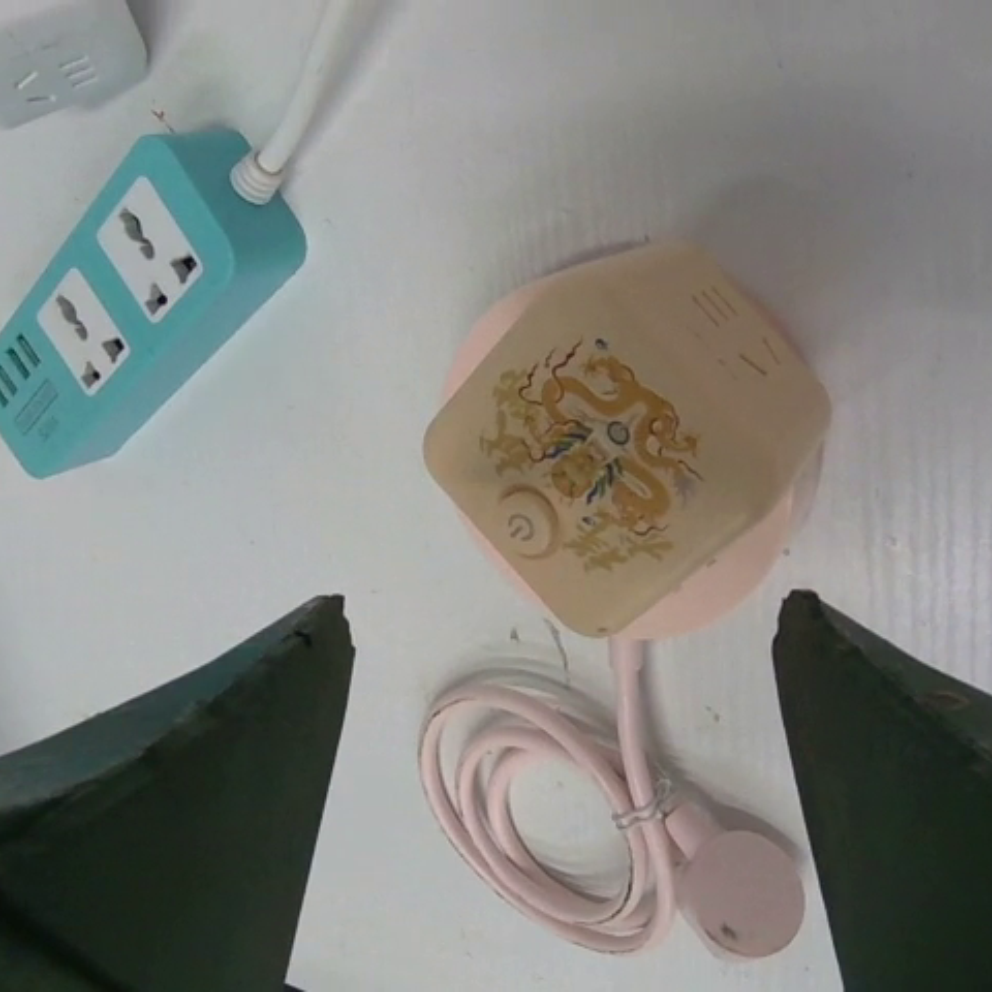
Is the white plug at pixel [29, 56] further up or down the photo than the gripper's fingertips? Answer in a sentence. In the photo, the white plug at pixel [29, 56] appears further up.
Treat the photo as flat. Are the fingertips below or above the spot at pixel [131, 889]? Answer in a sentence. In the photo, the fingertips are above the spot at pixel [131, 889].
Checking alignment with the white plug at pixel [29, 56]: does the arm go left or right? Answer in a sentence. In the photo, the white plug at pixel [29, 56] is found to the left of the gripper.
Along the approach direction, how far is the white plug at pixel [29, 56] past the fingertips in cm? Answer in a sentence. Along where the gripper points, the separation between its tips and the white plug at pixel [29, 56] is 17.0 centimeters.
